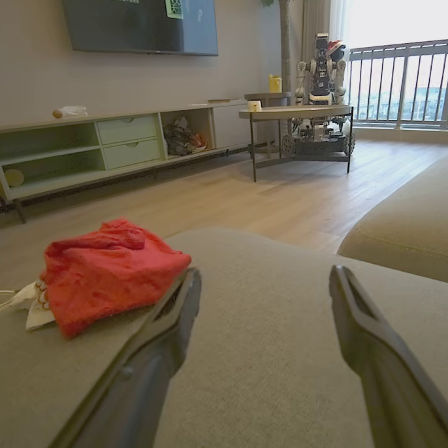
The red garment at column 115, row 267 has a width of 146 mm.
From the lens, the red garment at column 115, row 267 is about 335 mm away.
